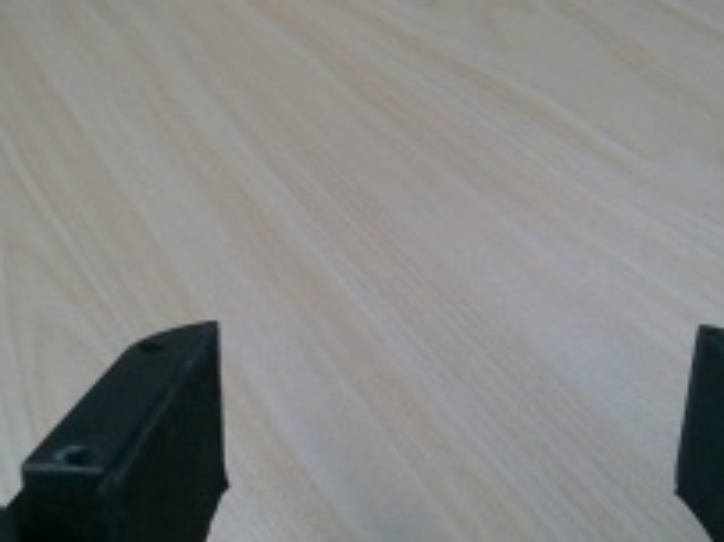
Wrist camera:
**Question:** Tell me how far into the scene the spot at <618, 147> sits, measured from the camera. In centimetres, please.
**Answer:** Its depth is about 21.8 centimetres.

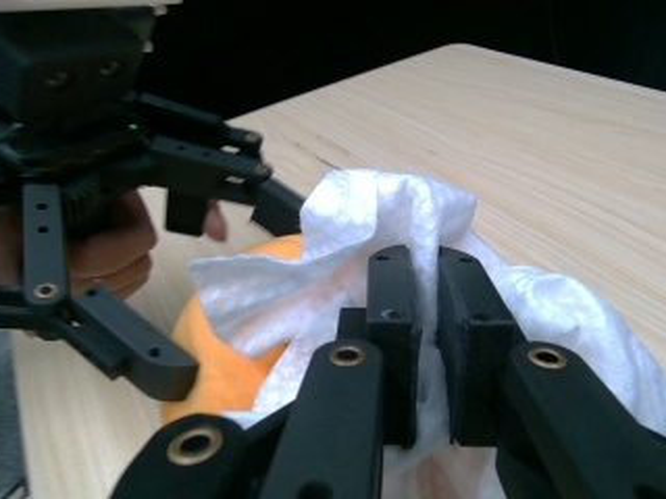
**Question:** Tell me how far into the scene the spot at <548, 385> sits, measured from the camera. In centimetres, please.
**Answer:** Its depth is about 5.9 centimetres.

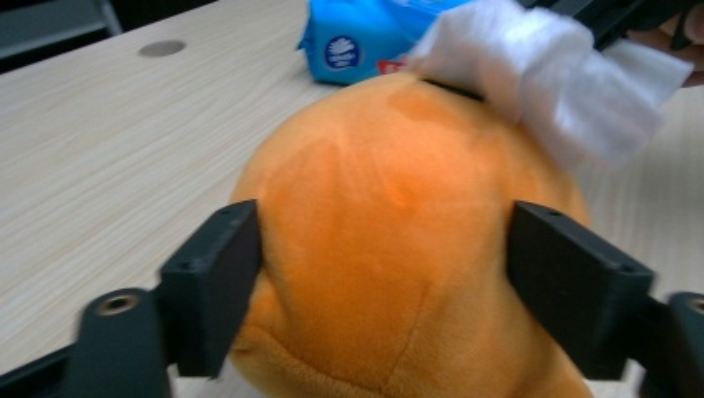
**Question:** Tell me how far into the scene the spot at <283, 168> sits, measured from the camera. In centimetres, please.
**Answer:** Its depth is about 9.3 centimetres.

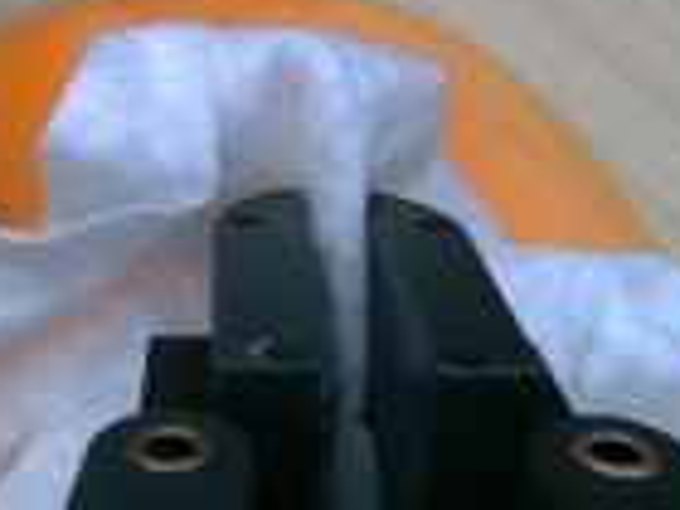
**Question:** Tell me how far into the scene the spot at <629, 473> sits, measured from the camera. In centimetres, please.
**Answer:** Its depth is about 6.9 centimetres.

